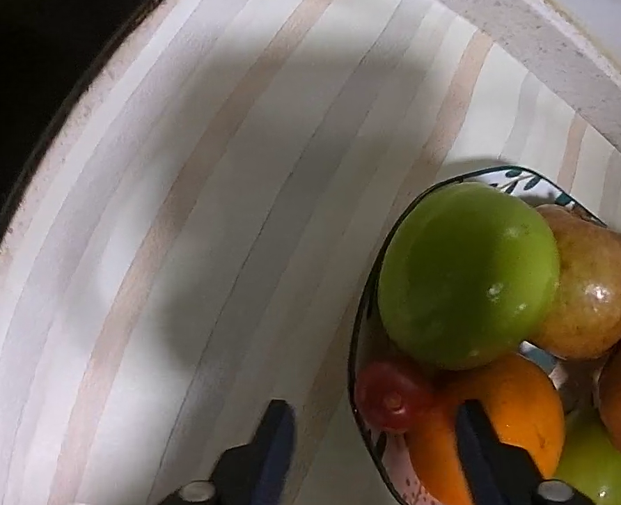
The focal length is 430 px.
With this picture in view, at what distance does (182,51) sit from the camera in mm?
171

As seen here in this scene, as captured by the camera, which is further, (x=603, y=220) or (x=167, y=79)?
(x=603, y=220)

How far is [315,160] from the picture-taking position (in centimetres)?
17.8

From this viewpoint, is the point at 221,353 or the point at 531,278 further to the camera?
the point at 221,353

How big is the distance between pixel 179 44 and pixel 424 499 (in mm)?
216

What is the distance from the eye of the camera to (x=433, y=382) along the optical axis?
0.13m

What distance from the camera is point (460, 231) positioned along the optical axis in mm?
114

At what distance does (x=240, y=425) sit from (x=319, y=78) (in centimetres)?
15.2

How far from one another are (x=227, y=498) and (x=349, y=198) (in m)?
0.13

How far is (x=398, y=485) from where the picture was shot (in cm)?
13.9

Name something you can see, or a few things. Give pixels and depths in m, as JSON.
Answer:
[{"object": "bowl", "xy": [370, 313], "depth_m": 0.144}]

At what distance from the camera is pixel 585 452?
144mm

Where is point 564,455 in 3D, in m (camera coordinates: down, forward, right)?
(0.090, 0.150, 0.112)

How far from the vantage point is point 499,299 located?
11.1 centimetres

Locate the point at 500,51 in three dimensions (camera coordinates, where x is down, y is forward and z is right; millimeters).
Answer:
(-120, 212, 105)

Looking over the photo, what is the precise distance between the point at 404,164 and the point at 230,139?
7.7cm

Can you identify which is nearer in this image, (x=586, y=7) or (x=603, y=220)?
(x=586, y=7)

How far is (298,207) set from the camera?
0.571 ft
